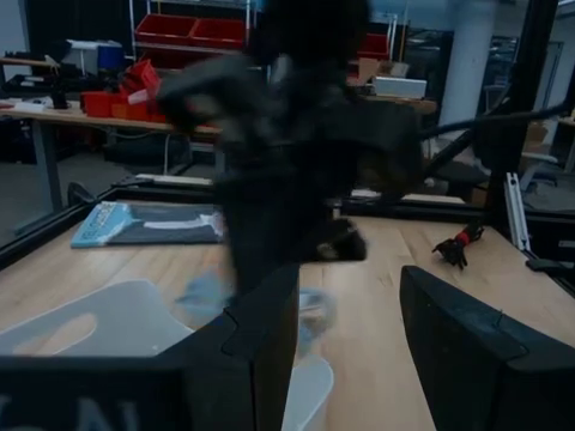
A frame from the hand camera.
Prompt: How far is the spot at [310, 316] to the spot at [171, 258] (cm)? Answer in a sentence.
Response: From the spot at [310, 316] to the spot at [171, 258] it is 22.7cm.

Prompt: How far into the scene is the spot at [513, 259], counting from the camera (cm)? Answer in a sentence.
Response: The camera depth at the spot at [513, 259] is 59.2cm.

Prompt: Camera-to-spot at [204, 121] range (cm)? Answer in a sentence.
Response: Along the camera's viewing axis, the spot at [204, 121] is 22.0cm out.

Prompt: So how far away from us is the spot at [171, 258] in this picture (cm)? Answer in a sentence.
Response: The spot at [171, 258] appears at a camera distance of 55.2cm.

Prompt: Estimate the distance that separates the spot at [204, 121] and the spot at [47, 260]. Answer in cm. Answer in a sentence.
Response: Taking depth into account, the spot at [204, 121] and the spot at [47, 260] are 43.3cm apart.

Prompt: what is distance between the spot at [513, 259] and the spot at [477, 52]
Answer in cm. Answer in a sentence.
Response: A string stretched from the spot at [513, 259] to the spot at [477, 52] would measure 347.8cm.

